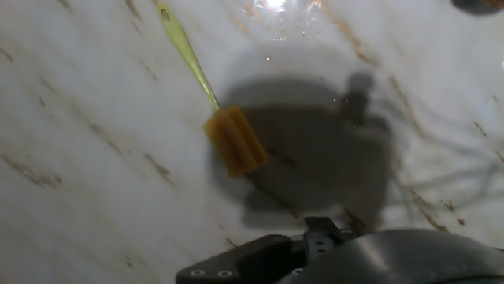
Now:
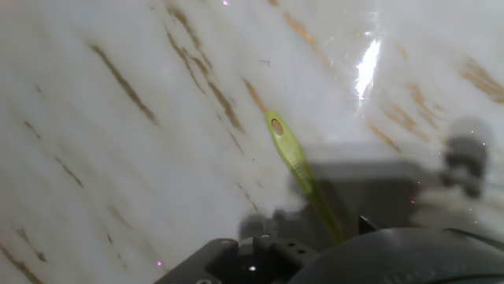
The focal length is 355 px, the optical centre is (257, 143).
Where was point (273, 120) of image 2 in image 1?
[162, 10]
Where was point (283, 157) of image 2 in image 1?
[172, 39]
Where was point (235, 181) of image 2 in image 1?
[137, 57]
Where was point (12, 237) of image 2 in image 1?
out of view
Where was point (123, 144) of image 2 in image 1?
[44, 27]
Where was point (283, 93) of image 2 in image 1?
out of view
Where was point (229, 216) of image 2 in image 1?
[134, 84]
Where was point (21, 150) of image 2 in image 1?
out of view
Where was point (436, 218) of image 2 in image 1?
[274, 82]
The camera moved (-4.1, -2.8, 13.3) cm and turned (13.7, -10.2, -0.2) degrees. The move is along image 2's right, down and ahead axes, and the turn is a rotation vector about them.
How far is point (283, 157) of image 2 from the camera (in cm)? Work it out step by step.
In image 1: (172, 39)
Lens distortion: small
Without the rotation = (172, 39) rotated by (-13.7, 10.2, 0.2) degrees = (239, 128)
Disparity in x = 239 - 283 = -44 px
Pixels from centre = 239 - 257 = -18 px
Depth = (focal length · move right - pixels from centre · move ahead) / disparity = (355 · (-4.1) - (-18) · 13.3) / (-44) = (-1455.5 - (-239.4)) / (-44) = -1216.1 / (-44) = 27.6 cm
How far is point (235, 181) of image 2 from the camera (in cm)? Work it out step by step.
In image 1: (137, 57)
Lens distortion: small
Without the rotation = (137, 57) rotated by (-13.7, 10.2, 0.2) degrees = (207, 145)
Disparity in y = 145 - 181 = -36 px
Pixels from centre = 145 - 143 = 2 px
Depth = (focal length · move down - pixels from centre · move ahead) / disparity = (355 · (-2.8) - 2 · 13.3) / (-36) = (-994 - 26.6) / (-36) = -1020.6 / (-36) = 28.4 cm
